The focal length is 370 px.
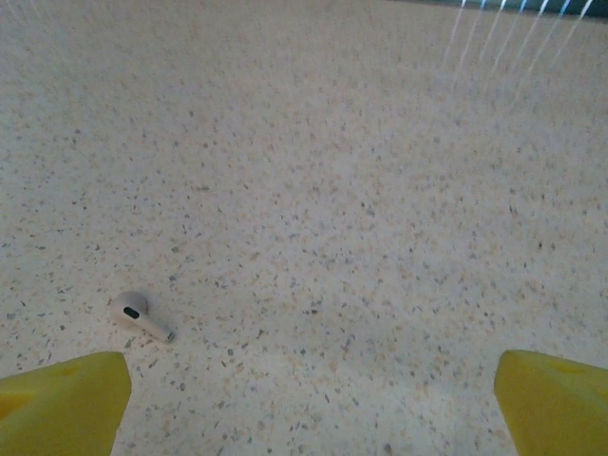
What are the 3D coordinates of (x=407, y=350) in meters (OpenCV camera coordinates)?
(0.047, 0.054, 0.171)

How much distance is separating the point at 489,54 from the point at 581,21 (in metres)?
0.119

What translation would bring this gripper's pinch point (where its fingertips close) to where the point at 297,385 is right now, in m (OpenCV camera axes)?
(-0.005, 0.032, 0.069)

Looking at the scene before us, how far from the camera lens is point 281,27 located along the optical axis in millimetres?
340

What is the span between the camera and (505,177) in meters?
0.233

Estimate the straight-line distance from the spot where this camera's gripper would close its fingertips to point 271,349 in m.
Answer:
0.082

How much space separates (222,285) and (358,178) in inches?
4.16

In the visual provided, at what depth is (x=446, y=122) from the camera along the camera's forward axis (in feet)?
0.866

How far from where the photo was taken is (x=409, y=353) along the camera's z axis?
170 mm

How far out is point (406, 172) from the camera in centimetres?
23.5

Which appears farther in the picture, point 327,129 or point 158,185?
point 327,129

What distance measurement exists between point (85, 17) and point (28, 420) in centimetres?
40.5

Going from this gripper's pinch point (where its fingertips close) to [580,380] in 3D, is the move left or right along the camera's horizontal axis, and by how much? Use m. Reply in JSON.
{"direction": "right", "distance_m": 0.052}

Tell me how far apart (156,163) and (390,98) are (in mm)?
175

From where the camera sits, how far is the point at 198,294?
187 mm

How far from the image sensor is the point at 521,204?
22.0cm

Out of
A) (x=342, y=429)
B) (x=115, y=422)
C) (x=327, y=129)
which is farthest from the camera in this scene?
(x=327, y=129)

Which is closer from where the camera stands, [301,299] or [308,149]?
[301,299]

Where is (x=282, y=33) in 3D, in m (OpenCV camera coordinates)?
(-0.021, -0.179, 0.334)

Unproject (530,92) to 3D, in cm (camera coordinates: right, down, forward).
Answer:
(17.4, -10.8, 28.5)

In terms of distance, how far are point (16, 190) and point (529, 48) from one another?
407 mm

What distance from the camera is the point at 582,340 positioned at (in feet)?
0.569

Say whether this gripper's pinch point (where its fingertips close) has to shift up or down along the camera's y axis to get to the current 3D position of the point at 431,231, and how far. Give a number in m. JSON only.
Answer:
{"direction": "up", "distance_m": 0.035}

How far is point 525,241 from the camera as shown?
205mm

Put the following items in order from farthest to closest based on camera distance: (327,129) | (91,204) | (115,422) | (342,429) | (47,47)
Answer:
(47,47), (327,129), (91,204), (342,429), (115,422)

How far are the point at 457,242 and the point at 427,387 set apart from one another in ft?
0.268
